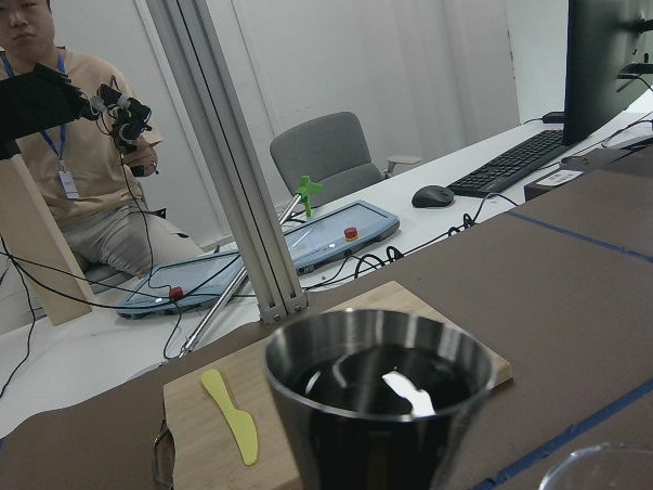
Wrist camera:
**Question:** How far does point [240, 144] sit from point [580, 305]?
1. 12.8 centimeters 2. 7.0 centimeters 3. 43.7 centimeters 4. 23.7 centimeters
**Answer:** 3

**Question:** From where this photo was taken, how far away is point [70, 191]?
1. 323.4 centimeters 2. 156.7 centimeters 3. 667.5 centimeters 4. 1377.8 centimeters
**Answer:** 2

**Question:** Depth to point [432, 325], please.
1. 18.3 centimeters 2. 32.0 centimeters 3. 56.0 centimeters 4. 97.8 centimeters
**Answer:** 2

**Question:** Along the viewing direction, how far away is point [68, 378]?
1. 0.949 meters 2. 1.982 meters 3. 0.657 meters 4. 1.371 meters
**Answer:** 1

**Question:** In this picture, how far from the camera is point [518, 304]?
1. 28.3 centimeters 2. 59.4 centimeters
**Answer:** 2

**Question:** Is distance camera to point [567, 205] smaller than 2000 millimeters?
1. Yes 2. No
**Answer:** 1

